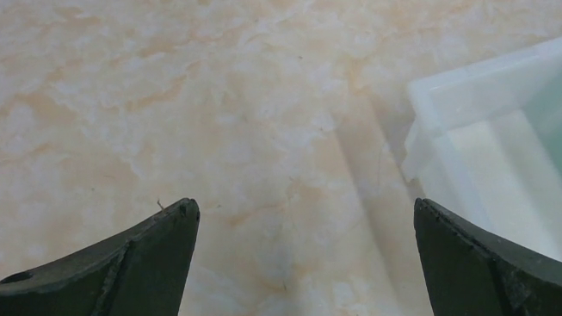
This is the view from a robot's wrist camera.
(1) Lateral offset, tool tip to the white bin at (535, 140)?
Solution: For the white bin: 18 cm to the right.
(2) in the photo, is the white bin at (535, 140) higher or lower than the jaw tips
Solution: In the photo, the white bin at (535, 140) appears higher than the jaw tips.
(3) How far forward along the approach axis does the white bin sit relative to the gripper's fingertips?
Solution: Roughly 11 cm ahead of the tips.
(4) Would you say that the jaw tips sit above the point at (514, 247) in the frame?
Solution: Yes.
